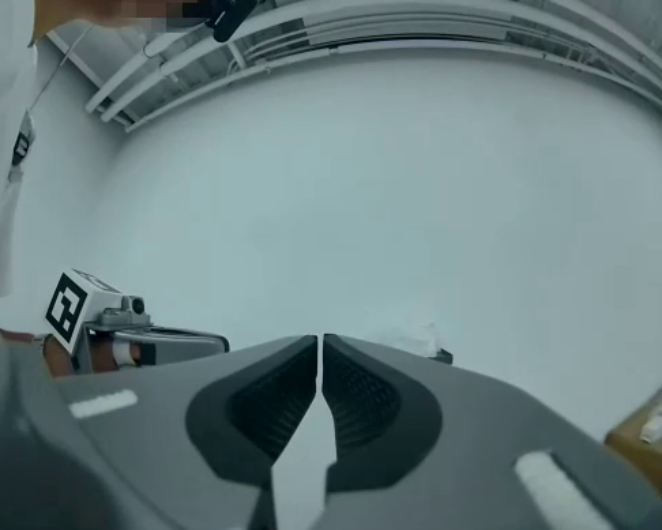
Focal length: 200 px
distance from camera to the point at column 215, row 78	1137 mm
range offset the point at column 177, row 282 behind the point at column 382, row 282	138 mm
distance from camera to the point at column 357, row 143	702 mm
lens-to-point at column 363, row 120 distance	727 mm
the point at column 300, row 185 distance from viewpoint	701 mm
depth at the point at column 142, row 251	804 mm
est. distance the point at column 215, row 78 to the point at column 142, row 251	1507 mm
